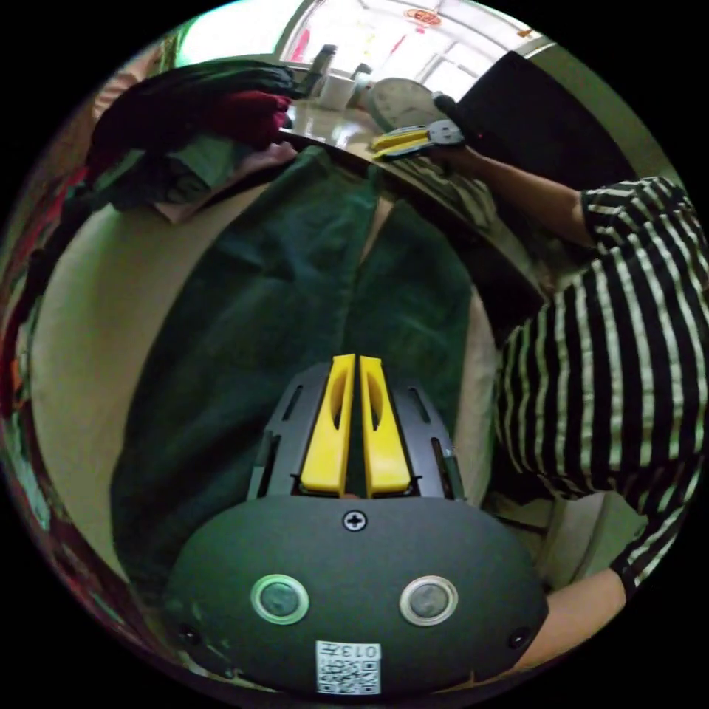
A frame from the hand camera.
Query: which is nearer, the spot at pixel (343, 336) or the spot at pixel (369, 179)
Result: The spot at pixel (343, 336)
Query: What's the distance between the spot at pixel (369, 179) and the spot at pixel (343, 336) in m?
Result: About 0.488 m
Query: For this image, determine the depth of the spot at pixel (357, 335). (in m)
Result: About 0.392 m
